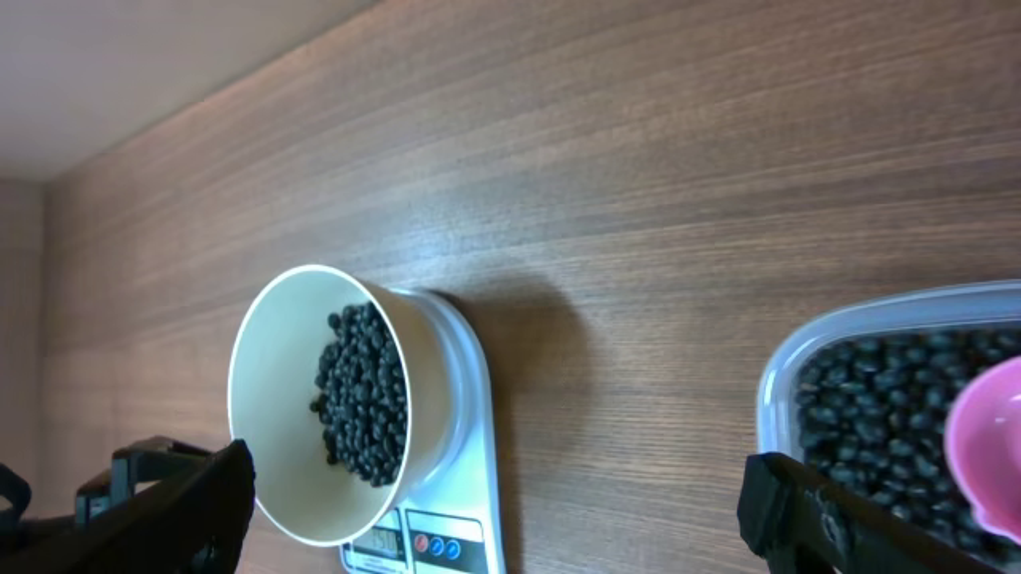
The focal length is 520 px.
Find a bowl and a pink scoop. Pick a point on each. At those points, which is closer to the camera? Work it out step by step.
Bowl: pixel (316, 501), depth ≈ 33.9 cm
Pink scoop: pixel (983, 421), depth ≈ 19.2 cm
Depths: 19.2 < 33.9
Answer: pink scoop
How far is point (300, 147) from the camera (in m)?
0.486
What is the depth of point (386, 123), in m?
0.429
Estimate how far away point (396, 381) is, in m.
0.329
